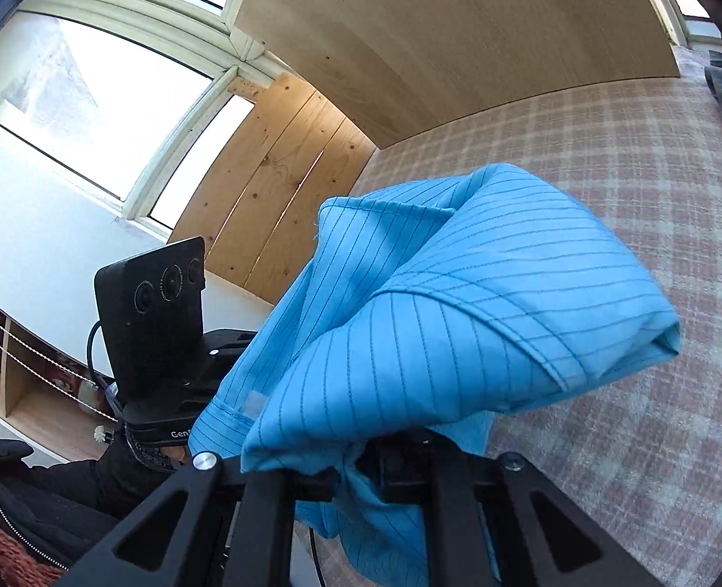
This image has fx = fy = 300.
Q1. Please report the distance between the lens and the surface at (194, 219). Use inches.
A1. 19.1

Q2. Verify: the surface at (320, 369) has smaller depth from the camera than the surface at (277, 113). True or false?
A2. true

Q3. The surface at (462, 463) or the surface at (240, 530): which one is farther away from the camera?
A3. surface at (462, 463)

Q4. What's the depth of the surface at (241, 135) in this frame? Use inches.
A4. 19.6

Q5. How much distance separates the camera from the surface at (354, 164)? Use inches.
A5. 24.2

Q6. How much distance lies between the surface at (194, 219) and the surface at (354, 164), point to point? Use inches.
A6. 13.8

